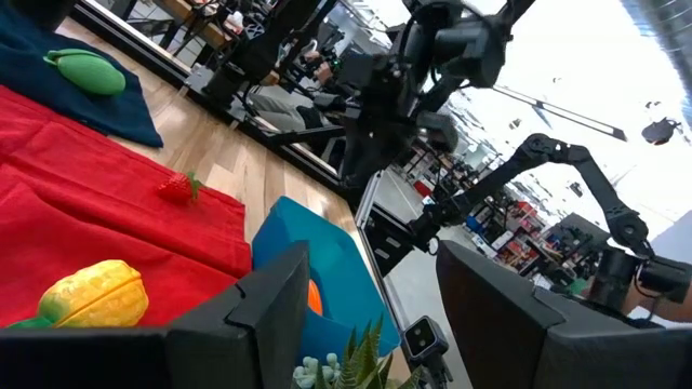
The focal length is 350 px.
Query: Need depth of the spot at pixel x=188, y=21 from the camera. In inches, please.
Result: 66.1
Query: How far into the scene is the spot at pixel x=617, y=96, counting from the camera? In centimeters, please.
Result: 326.8
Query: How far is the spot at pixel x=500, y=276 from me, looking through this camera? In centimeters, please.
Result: 8.0
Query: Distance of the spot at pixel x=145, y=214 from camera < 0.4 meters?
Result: Yes.
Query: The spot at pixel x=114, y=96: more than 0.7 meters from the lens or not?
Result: No.
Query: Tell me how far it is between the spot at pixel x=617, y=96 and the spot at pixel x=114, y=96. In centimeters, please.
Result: 408.9
